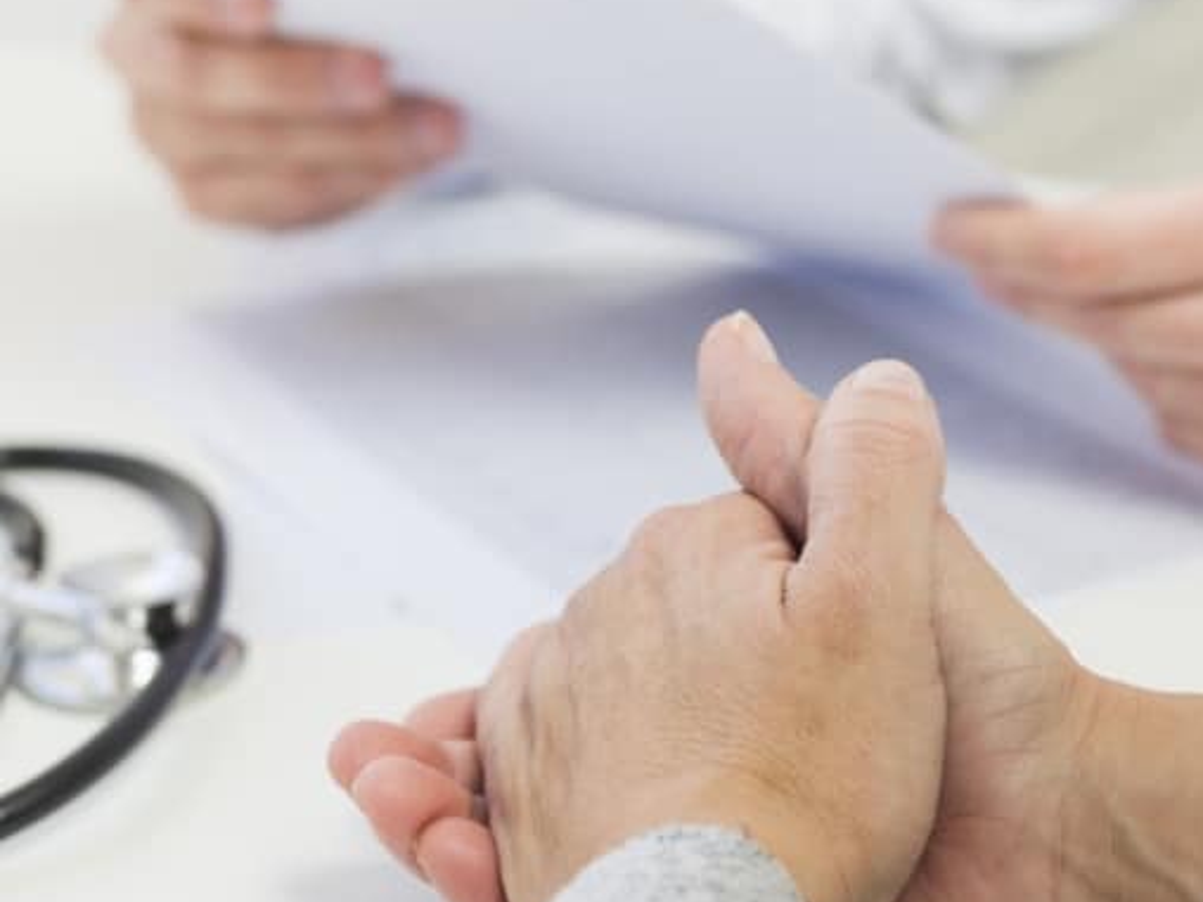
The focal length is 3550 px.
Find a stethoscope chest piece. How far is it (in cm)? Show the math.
Location: (117, 633)
Edge pixels: (15, 675), (195, 604)
Size in pixels = sqrt((195 - 15)^2 + (675 - 604)^2) = 193 px
Actual size: about 4.0 cm
Distance from the camera = focal length * actual size / size in pixels = 3550 * 4.0 / 193 = 73.6 cm
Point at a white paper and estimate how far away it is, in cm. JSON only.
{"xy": [607, 424], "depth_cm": 84.0}
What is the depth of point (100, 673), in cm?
72.3
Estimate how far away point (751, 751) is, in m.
0.63
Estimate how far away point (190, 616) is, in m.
0.73
